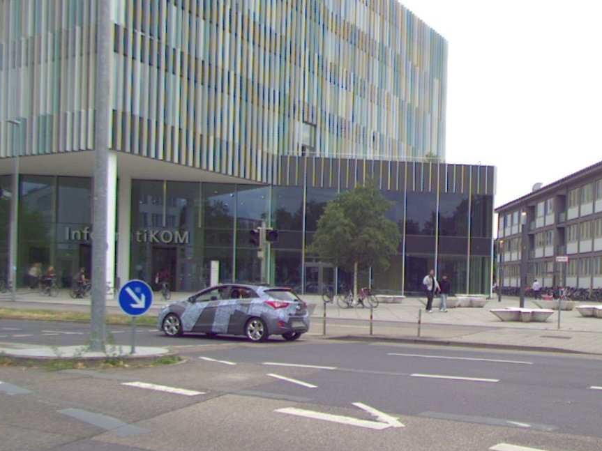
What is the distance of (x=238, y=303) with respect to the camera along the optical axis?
18.0 meters

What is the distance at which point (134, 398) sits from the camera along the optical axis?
836cm

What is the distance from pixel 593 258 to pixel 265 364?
51.8 metres

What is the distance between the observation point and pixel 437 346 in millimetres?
17308

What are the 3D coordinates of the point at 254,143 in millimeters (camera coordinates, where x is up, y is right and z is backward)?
(5574, -3028, -51193)

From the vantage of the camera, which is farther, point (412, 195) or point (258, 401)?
point (412, 195)

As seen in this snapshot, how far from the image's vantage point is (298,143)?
55099 millimetres

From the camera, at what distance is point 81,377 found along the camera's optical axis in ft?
33.3

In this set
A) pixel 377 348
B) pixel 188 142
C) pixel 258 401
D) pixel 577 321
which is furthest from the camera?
pixel 188 142

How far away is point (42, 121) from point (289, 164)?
16459 mm

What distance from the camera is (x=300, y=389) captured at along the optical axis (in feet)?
29.8

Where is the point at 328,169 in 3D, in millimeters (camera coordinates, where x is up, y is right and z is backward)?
(4003, 2217, -52507)

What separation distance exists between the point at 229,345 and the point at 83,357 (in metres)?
5.15

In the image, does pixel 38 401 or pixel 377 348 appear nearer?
pixel 38 401

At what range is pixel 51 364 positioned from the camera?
11310 millimetres

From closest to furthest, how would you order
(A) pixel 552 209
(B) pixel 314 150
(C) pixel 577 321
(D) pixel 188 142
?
(C) pixel 577 321
(D) pixel 188 142
(B) pixel 314 150
(A) pixel 552 209

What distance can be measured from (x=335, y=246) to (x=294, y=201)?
2003 cm

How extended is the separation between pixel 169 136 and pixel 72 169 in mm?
9160

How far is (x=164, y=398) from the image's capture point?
834 cm

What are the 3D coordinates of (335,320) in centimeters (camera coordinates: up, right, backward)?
(-324, 128, -2458)

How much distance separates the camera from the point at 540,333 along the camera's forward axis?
19.2 metres

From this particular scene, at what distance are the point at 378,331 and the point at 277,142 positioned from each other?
33.8 m

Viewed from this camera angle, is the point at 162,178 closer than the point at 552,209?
Yes
